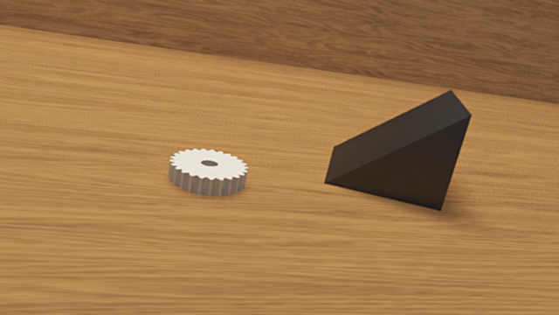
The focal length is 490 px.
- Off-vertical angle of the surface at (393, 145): 50 deg
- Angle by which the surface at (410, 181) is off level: 90 deg
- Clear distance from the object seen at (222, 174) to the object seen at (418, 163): 6.3 cm
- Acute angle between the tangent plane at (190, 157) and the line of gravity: 90 deg
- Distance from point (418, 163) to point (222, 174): 14.2 cm
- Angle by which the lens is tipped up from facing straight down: 70 deg
